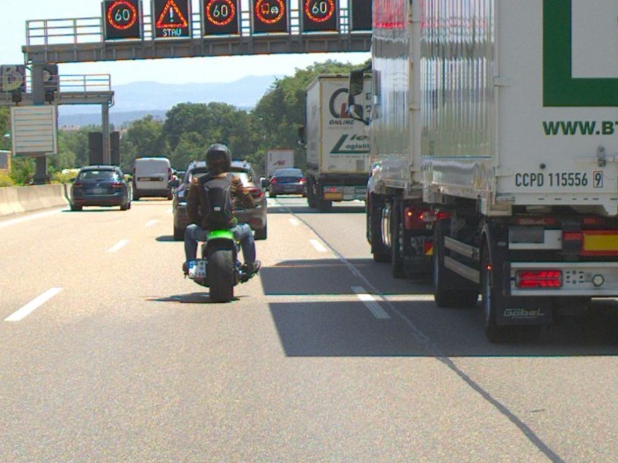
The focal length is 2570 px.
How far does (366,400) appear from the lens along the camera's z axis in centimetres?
1618

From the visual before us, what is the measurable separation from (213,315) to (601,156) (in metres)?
6.43

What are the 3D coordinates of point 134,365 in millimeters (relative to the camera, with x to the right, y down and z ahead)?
(-1280, 971, 18802)

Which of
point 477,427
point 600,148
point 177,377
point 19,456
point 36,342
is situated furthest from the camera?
point 36,342

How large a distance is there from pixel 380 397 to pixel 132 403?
1.65 metres

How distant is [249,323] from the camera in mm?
23502

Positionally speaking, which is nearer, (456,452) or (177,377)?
(456,452)

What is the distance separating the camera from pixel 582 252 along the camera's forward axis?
19.7 m

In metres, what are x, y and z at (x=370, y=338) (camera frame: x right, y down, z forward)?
(0.51, 0.88, 21.51)

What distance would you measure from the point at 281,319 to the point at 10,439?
10.5 meters

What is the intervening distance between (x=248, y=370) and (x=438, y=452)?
209 inches

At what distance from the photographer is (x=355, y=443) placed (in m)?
13.7

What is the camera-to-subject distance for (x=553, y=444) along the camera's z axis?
1380 centimetres

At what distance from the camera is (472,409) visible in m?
15.7

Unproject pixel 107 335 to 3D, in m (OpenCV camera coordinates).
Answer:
(-1.73, 0.88, 22.04)

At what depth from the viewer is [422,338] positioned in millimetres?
21478

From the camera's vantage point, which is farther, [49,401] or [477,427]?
[49,401]

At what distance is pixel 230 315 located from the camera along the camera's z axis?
24.7 meters

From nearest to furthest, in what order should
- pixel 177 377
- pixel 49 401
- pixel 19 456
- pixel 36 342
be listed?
pixel 19 456, pixel 49 401, pixel 177 377, pixel 36 342

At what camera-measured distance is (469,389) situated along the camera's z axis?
672 inches

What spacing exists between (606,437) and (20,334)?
28.8 ft

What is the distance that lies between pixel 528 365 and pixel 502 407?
334cm

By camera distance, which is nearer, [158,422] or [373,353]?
[158,422]
